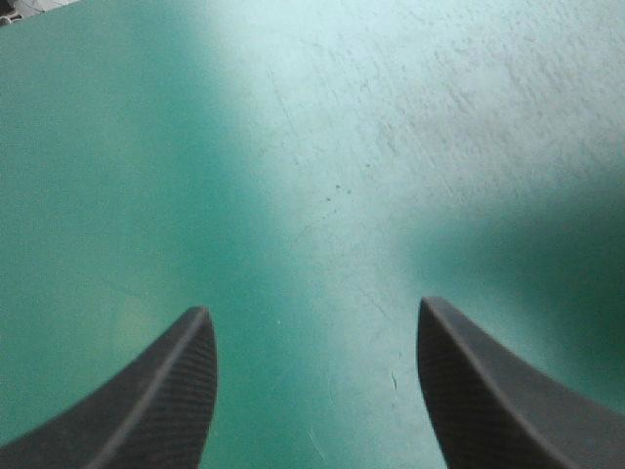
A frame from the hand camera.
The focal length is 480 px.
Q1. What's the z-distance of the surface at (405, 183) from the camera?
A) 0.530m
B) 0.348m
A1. B) 0.348m

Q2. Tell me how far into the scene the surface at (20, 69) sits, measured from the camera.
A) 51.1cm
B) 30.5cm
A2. A) 51.1cm

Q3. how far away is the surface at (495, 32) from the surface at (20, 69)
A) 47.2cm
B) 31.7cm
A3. A) 47.2cm

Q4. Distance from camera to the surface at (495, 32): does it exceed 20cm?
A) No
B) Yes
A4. B) Yes

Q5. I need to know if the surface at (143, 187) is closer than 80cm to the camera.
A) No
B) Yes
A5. B) Yes

